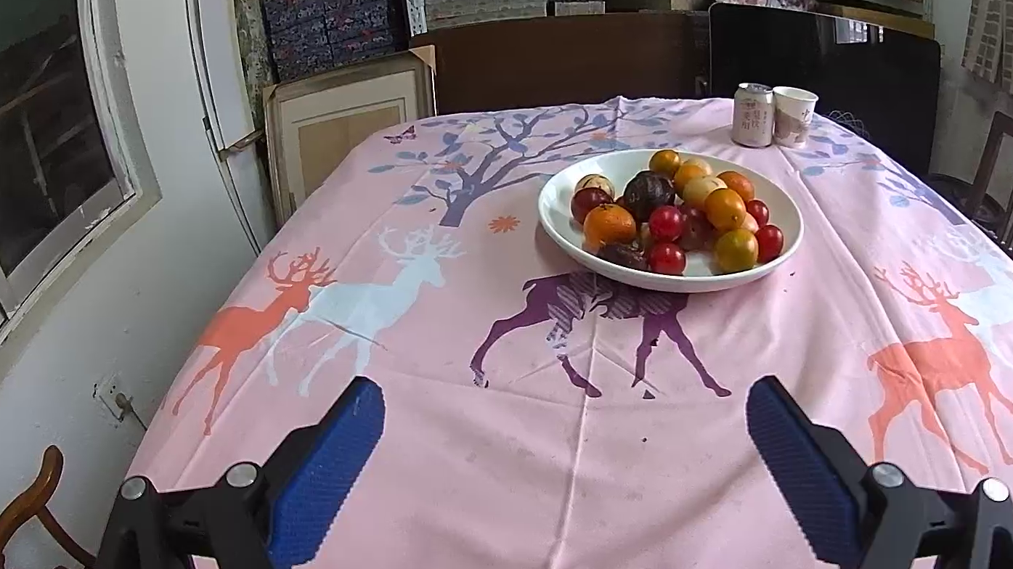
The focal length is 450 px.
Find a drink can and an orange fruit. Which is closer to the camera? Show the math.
Drink can: at (754, 99), depth ≈ 58.7 cm
Orange fruit: at (608, 223), depth ≈ 37.9 cm
Compare the depths: 37.9 < 58.7
Closer: orange fruit
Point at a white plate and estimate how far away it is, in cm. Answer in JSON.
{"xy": [621, 165], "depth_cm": 51.1}
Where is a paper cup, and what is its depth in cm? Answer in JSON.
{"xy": [794, 102], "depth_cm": 57.4}
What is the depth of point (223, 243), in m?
1.16
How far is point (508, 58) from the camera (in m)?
1.29
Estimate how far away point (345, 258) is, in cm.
42.0
